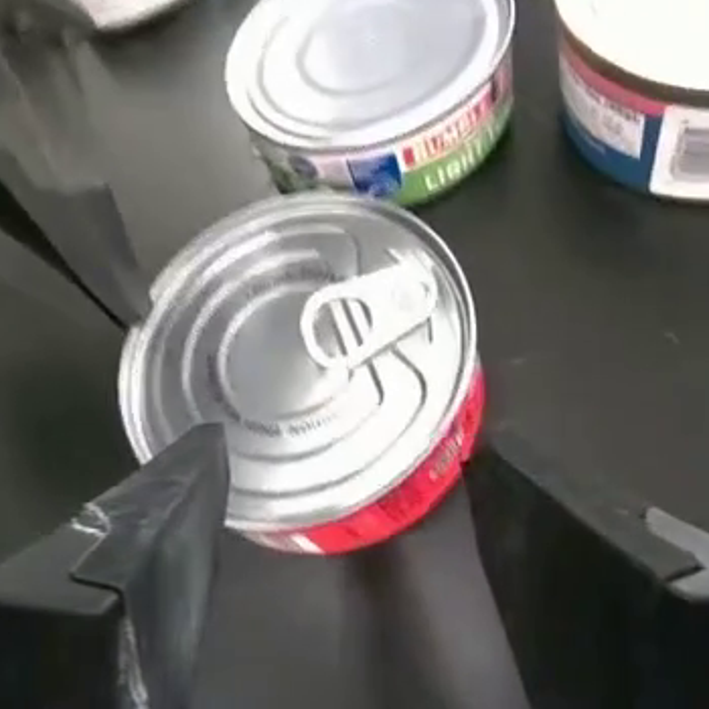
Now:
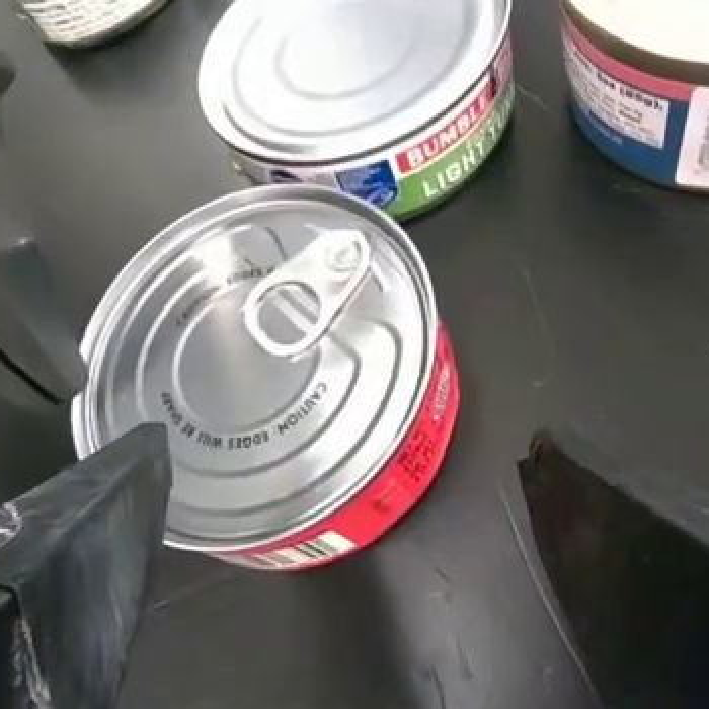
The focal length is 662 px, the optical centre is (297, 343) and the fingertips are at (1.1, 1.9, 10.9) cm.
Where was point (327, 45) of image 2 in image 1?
[345, 46]
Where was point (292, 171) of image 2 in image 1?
[309, 158]
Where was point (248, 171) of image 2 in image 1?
[267, 156]
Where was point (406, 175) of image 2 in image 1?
[410, 168]
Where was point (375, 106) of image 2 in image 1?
[386, 103]
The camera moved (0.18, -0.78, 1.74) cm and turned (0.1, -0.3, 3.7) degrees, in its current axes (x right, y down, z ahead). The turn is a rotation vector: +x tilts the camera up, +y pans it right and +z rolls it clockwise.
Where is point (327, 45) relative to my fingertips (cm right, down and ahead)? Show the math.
Same point in image 1: (345, 46)
Lens distortion: small
With the camera's turn undone = (345, 46) rotated by (-0.1, 0.3, -3.7) degrees = (329, 45)
Disparity in x = 329 - 327 = 2 px, too small to triangulate
Depth ≈ 17.6 cm
Right of the camera = (x - centre x) × depth / focal length = (327 - 297) × 17.6 / 662 = 0.8 cm
Down from the camera = (y - centre y) × depth / focal length = (45 - 343) × 17.6 / 662 = -7.9 cm
From the fingertips = (right, down, depth) - fingertips = (0.8, -7.9, 17.6) - (1.1, 1.9, 10.9) = (-0.3, -9.8, 6.7) cm
Between the fingers? no
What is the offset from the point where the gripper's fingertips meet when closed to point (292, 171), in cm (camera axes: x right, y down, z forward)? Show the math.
Same point in image 1: (309, 158)
Lens distortion: small
With the camera's turn undone = (309, 158) rotated by (-0.1, 0.3, -3.7) degrees = (301, 159)
Disparity in y = 159 - 171 = -12 px
Pixels from centre = 159 - 343 = -184 px
Depth = (focal length × move down - pixels from centre × move ahead) / disparity = (662 × (-0.78) - (-184) × 1.74) / (-12) = (-516.36 - (-320.16)) / (-12) = -196.2 / (-12) = 16.3 cm
Right of the camera = (x - centre x) × depth / focal length = (292 - 297) × 16.3 / 662 = -0.1 cm
Down from the camera = (y - centre y) × depth / focal length = (171 - 343) × 16.3 / 662 = -4.2 cm
From the fingertips = (right, down, depth) - fingertips = (-0.1, -4.2, 16.3) - (1.1, 1.9, 10.9) = (-1.2, -6.1, 5.4) cm
Between the fingers? no
